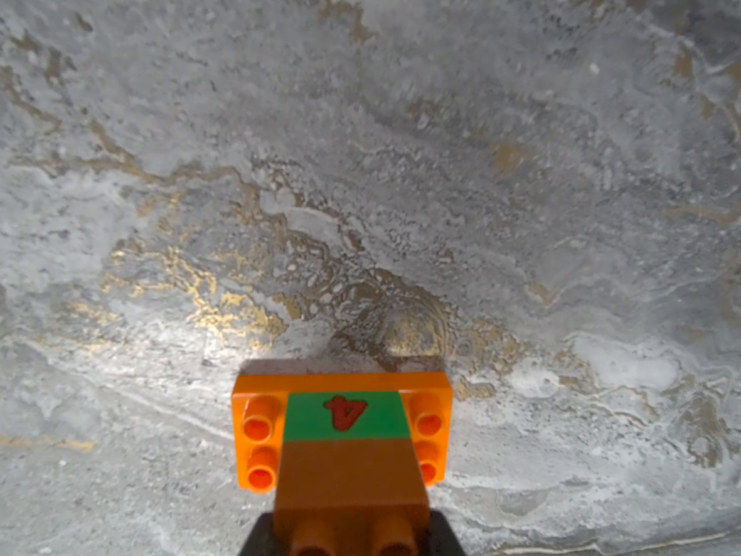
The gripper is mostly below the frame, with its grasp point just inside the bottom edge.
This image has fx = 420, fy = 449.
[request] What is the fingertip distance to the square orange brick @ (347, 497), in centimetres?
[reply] 1.8 centimetres
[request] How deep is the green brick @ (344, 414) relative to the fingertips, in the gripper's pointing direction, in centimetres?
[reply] 2.1 centimetres
